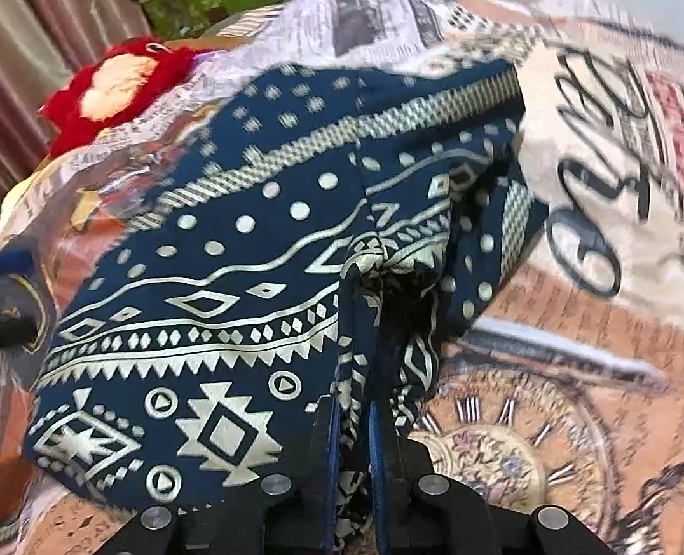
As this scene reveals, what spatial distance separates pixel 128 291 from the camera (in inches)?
6.09

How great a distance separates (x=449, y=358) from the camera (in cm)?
18.8

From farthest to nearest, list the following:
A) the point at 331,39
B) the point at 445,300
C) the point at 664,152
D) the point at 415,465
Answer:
the point at 331,39 → the point at 664,152 → the point at 445,300 → the point at 415,465

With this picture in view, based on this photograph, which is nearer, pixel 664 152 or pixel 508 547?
pixel 508 547

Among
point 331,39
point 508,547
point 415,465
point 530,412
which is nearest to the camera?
point 508,547

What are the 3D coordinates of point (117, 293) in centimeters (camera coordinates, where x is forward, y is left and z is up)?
(15.6, 10.2, -0.6)

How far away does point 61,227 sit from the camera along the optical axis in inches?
12.52

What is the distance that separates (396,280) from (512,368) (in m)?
0.08

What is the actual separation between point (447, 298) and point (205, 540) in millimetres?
155

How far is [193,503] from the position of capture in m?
0.11

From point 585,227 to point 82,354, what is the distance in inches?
11.01

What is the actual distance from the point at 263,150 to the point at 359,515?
0.18 metres

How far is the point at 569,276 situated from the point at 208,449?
21.2 cm

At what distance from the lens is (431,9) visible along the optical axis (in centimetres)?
42.2

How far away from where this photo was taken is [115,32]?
1.26 m

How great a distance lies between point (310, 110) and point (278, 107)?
0.02 meters

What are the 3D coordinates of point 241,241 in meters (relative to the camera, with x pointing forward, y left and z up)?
(0.170, 0.045, 0.016)

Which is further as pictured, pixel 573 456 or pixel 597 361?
pixel 597 361

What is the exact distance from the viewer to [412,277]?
0.16 metres

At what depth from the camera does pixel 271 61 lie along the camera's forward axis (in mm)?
471

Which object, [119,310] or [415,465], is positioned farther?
[119,310]

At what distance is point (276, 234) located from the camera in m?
0.17

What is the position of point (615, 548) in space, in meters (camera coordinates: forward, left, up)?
(0.103, -0.115, -0.112)
